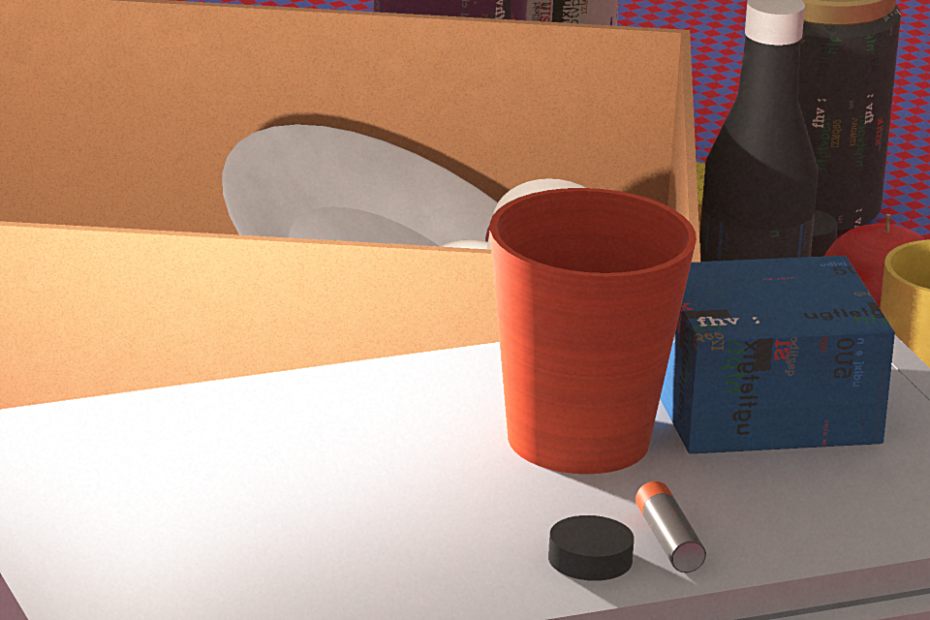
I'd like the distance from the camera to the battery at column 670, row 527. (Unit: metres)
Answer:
Maybe 1.72 m.
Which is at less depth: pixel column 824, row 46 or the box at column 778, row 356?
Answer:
The box at column 778, row 356 is the nearer one.
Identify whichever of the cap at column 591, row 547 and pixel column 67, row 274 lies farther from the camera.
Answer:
Pixel column 67, row 274 is more distant.
